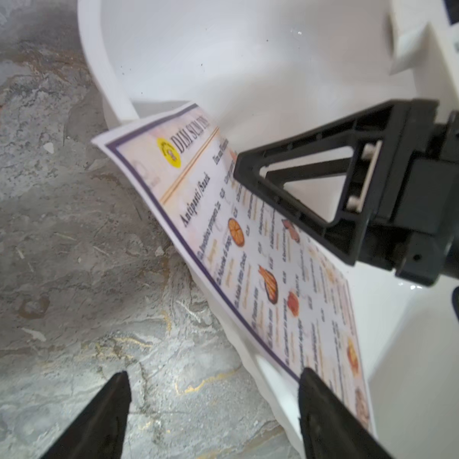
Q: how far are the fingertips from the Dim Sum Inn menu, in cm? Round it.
6
